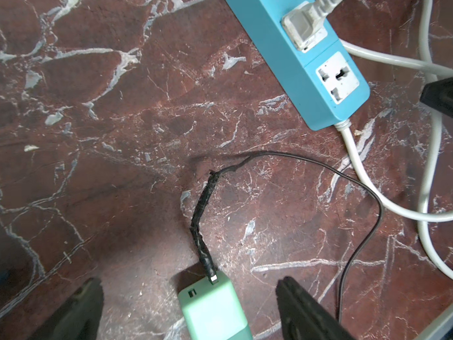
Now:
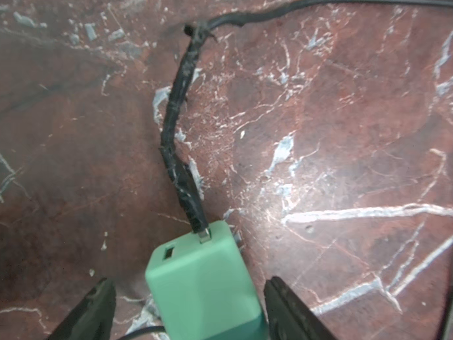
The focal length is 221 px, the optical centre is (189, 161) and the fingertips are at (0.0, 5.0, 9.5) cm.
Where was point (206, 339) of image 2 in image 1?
out of view
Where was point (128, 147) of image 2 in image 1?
[163, 225]
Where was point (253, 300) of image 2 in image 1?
[243, 318]
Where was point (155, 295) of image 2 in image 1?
[185, 320]
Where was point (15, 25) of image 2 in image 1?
[101, 148]
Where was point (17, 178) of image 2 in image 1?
[85, 245]
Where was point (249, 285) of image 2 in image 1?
[240, 309]
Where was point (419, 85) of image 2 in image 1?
[310, 196]
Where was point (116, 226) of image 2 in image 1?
[150, 278]
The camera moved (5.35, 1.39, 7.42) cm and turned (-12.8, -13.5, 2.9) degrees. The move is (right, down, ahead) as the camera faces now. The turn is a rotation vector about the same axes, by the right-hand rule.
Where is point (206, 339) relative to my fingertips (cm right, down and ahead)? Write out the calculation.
In image 1: out of view, so can't triangulate
Depth ≈ 9.0 cm
Right of the camera ≈ 0.7 cm
Down from the camera ≈ 6.8 cm
From the fingertips = (right, down, depth) − fingertips = (0.7, 6.8, 9.0) − (0.0, 5.0, 9.5) = (0.7, 1.8, -0.5) cm
Would closing now pinch that exact spot? maybe
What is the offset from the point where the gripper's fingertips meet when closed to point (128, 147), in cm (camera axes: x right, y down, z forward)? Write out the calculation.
In image 1: (163, 225)
Lens distortion: small
With the camera's turn undone = (163, 225) rotated by (12.8, 13.5, -2.9) degrees = (217, 174)
Parallax in x = 217 − 128 = 89 px
Pixels from centre = 217 − 189 = 28 px
Depth = (focal length × move right − pixels from centre × move ahead) / parallax = (221 × 5.35 − 28 × 7.42) / 89 = (1182.35 − 207.76) / 89 = 974.59 / 89 = 11.0 cm
Right of the camera = (x − centre x) × depth / focal length = (128 − 189) × 11.0 / 221 = -3.0 cm
Down from the camera = (y − centre y) × depth / focal length = (147 − 161) × 11.0 / 221 = -0.7 cm
From the fingertips = (right, down, depth) − fingertips = (-3.0, -0.7, 11.0) − (0.0, 5.0, 9.5) = (-3.0, -5.7, 1.5) cm
Would closing now pinch that exact spot? no
